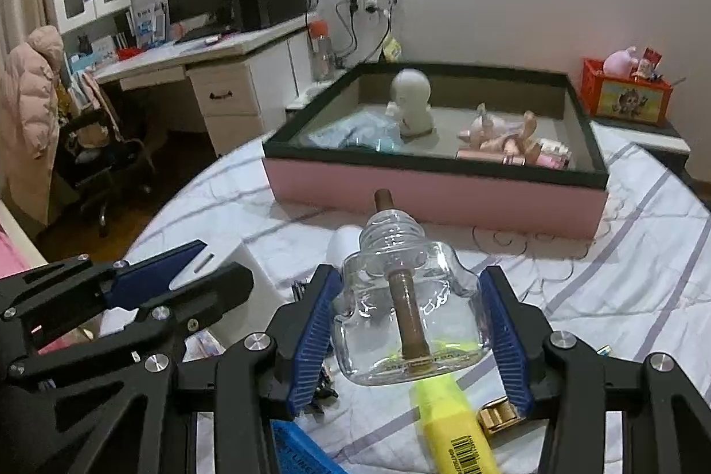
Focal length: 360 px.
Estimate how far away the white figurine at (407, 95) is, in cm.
39.1
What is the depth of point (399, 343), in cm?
9.3
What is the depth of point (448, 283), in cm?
10.4
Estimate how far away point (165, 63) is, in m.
1.060
